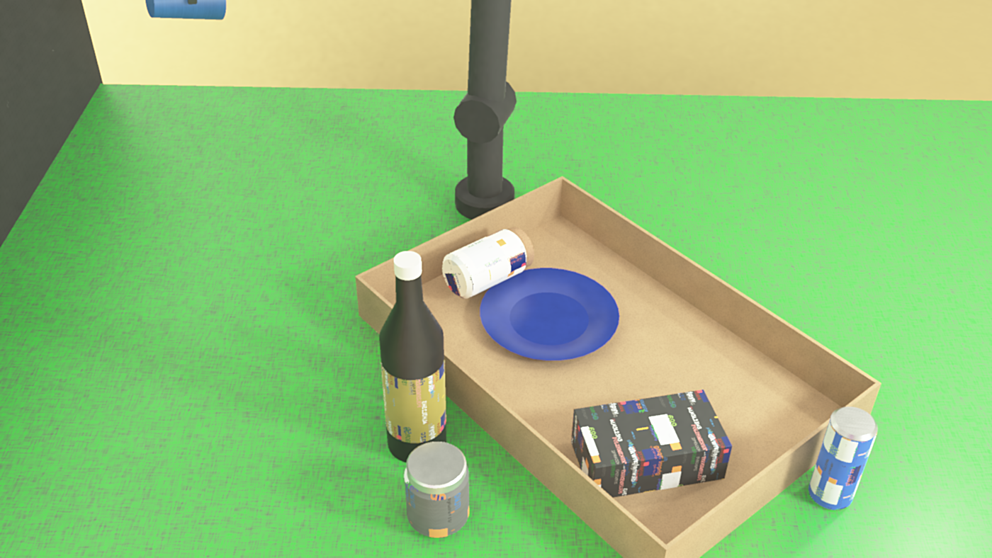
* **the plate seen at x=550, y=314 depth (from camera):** 1.54m
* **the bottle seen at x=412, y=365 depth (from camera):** 1.22m
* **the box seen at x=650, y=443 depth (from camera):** 1.27m
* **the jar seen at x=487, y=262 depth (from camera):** 1.52m
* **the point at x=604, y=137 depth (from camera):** 1.92m
